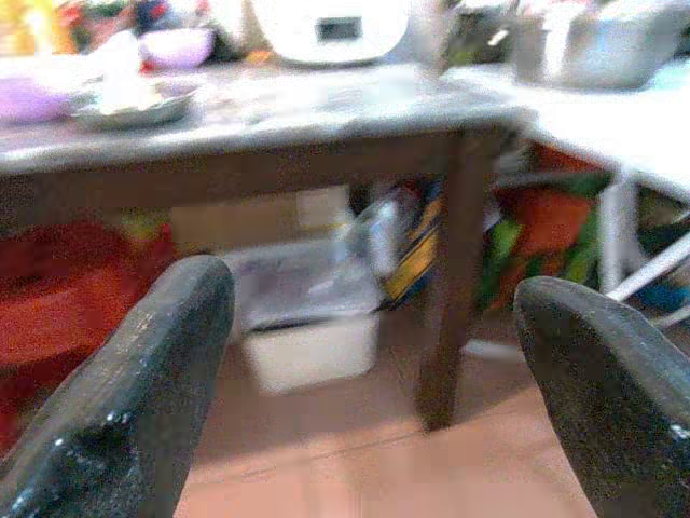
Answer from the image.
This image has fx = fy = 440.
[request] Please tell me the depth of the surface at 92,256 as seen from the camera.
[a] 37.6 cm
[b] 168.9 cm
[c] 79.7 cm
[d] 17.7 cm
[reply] [c] 79.7 cm
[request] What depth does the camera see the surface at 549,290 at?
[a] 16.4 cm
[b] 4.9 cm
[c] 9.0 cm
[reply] [c] 9.0 cm
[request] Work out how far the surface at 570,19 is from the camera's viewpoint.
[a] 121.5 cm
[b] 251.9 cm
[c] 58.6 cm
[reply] [c] 58.6 cm
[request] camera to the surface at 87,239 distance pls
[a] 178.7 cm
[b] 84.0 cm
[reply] [b] 84.0 cm
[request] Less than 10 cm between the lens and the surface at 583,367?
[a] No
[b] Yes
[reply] [b] Yes
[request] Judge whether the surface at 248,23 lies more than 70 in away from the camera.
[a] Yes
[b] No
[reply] [b] No
